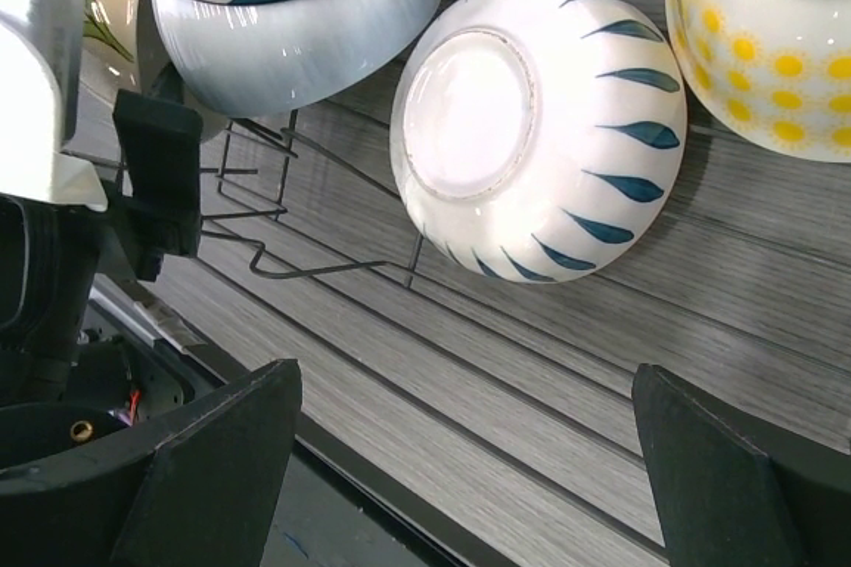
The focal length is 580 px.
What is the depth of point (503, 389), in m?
0.281
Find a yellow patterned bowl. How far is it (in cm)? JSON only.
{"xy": [811, 49], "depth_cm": 13.2}
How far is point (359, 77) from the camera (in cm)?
21.0
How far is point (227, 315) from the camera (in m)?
0.419
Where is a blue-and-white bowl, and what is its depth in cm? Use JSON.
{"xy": [539, 120], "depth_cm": 17.4}
